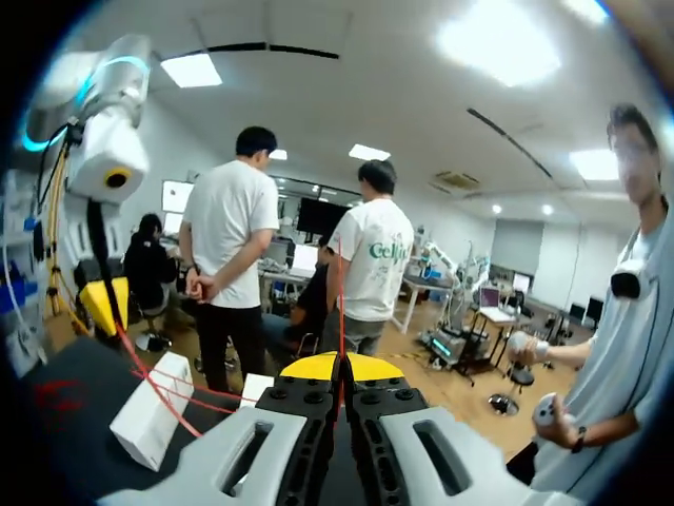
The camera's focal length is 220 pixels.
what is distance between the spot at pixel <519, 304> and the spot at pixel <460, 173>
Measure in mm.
2453 millimetres
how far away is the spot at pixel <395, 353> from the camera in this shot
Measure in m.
2.323 metres
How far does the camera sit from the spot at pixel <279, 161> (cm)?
477.5 centimetres
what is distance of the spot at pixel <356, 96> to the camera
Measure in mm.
1852 millimetres
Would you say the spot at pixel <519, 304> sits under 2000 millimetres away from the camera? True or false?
false
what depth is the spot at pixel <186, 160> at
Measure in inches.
121.3 inches
